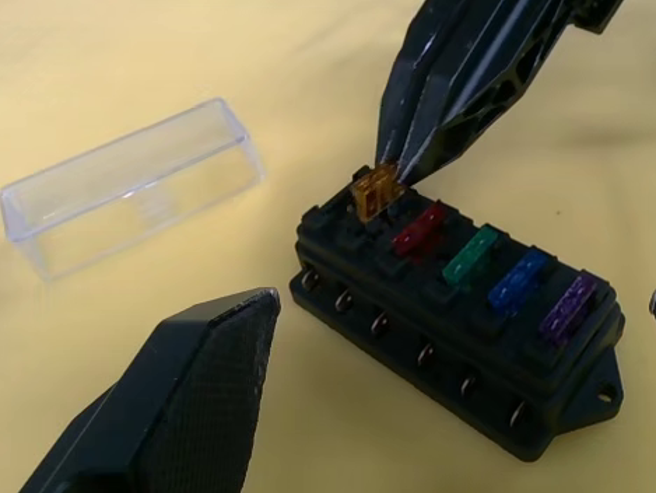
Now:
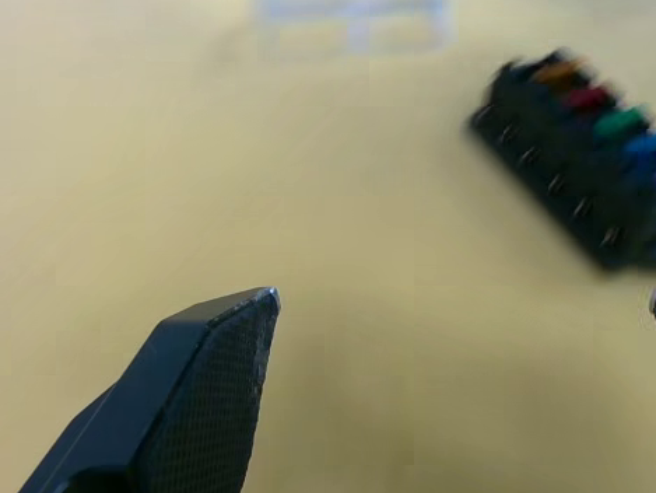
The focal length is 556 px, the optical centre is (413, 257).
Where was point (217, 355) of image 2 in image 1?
on the gripper
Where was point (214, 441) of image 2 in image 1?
on the gripper
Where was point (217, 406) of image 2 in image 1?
on the gripper
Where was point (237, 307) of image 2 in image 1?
on the gripper
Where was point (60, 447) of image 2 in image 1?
on the gripper
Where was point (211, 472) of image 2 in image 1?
on the gripper
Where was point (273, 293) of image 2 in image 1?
on the gripper
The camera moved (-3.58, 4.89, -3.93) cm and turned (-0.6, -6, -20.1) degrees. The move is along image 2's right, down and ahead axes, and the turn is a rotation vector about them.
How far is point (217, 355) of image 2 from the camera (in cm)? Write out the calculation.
Match in image 1: it moves with the camera, so can't triangulate
Depth ≈ 7.4 cm
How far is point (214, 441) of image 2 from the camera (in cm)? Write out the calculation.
Match in image 1: it moves with the camera, so can't triangulate
Depth ≈ 7.2 cm
